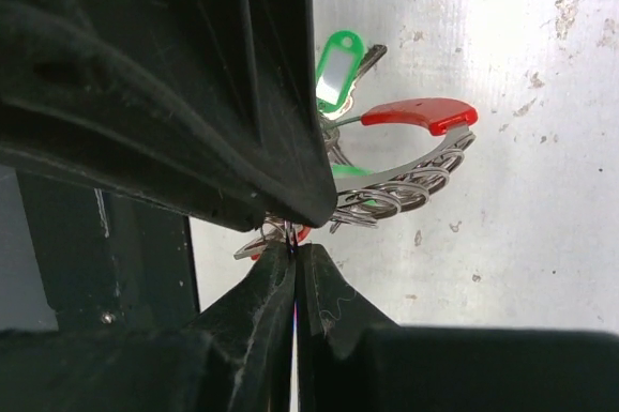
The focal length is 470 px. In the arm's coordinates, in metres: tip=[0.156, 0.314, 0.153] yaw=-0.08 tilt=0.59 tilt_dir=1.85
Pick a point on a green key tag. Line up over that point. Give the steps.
Green key tag: pixel (343, 52)
Spot straight below the gripper: (353, 147)
Offset right in the picture: about -0.008 m
Offset up in the picture: about 0.057 m
Picture right, in the arm's axes = (cos(yaw), sin(yaw)) = (cos(-0.08), sin(-0.08)) = (0.997, -0.080)
Picture up, in the arm's axes = (-sin(yaw), cos(yaw)) = (0.080, 0.997)
Move = offset right * picture right + offset up * picture up = -0.008 * (0.997, -0.080) + 0.057 * (0.080, 0.997) = (-0.003, 0.057) m
Goal = tip + move = (0.156, 0.314) + (-0.003, 0.057) = (0.153, 0.371) m
Length of the move = sqrt((-0.003)^2 + 0.057^2) = 0.057 m
Lined up already (within 0.02 m)? 0.057 >= 0.02, so no
